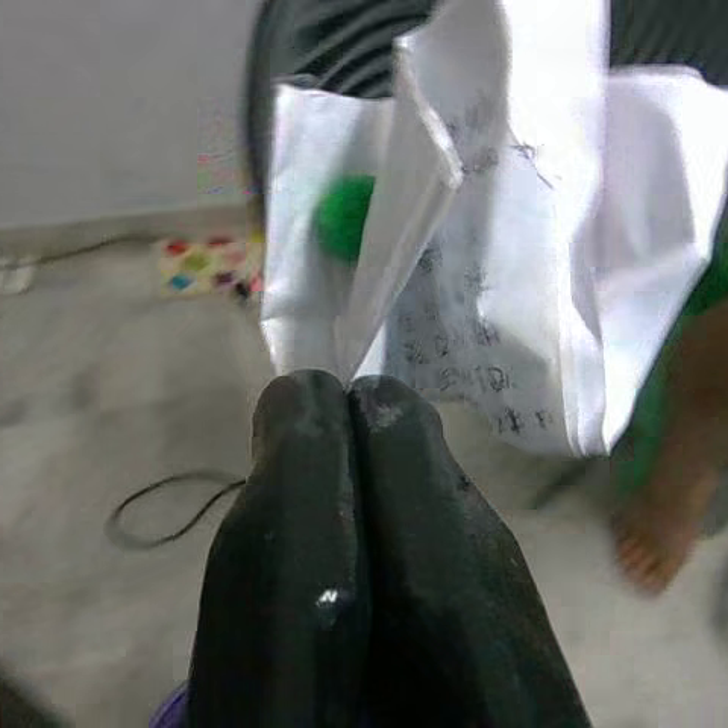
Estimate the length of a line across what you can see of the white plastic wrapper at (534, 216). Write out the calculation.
Real size ≈ 8.2 cm
Edges: (275, 133), (702, 270)
Apparent size = √((702 − 275)² + (270 − 133)²) = 448 px
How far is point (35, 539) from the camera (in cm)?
88.2
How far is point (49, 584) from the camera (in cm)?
84.8
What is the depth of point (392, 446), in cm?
7.7
